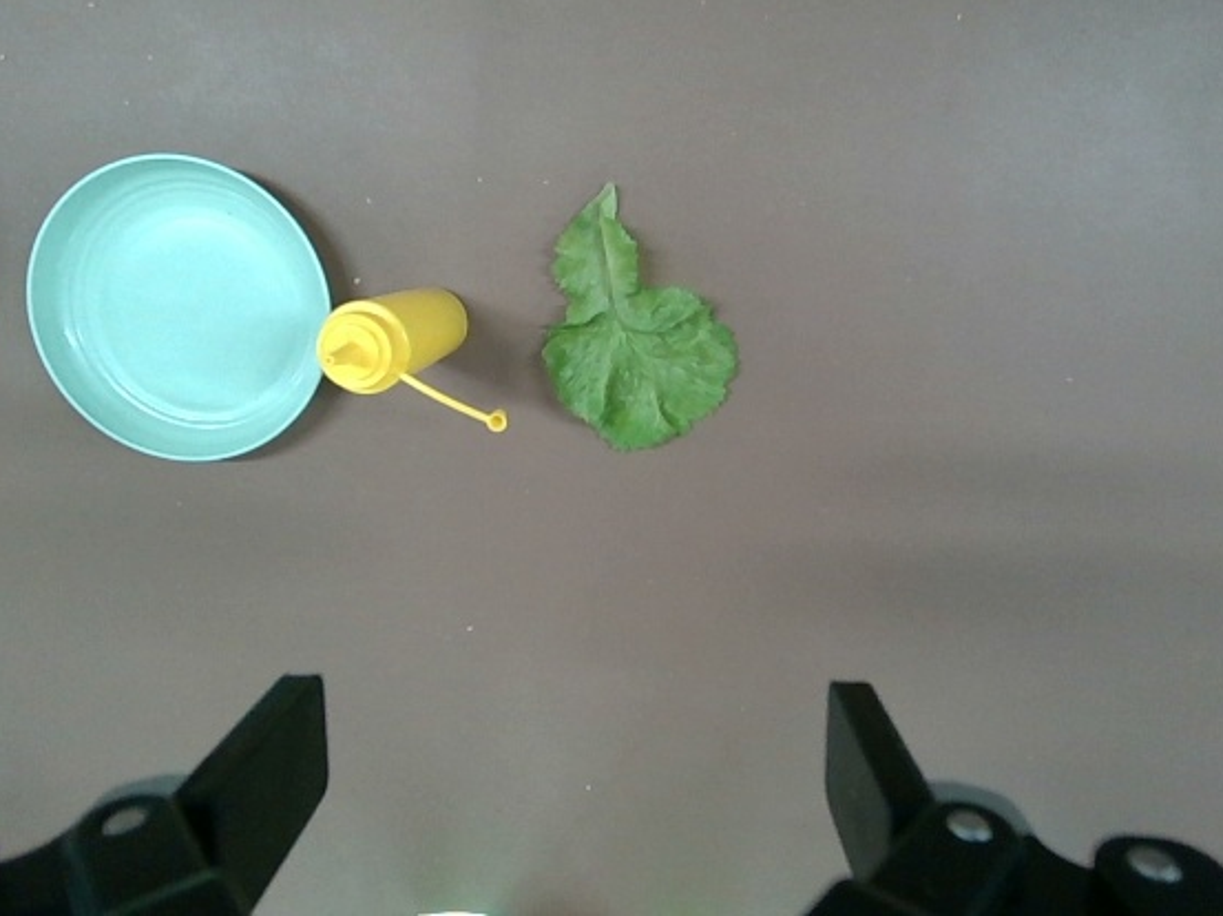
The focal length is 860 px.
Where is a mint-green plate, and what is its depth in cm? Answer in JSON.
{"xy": [175, 284], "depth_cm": 56.6}
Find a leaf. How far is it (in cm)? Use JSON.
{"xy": [642, 361], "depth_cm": 56.4}
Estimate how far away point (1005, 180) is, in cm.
54.5
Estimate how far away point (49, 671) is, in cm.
62.7
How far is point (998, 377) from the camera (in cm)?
56.9
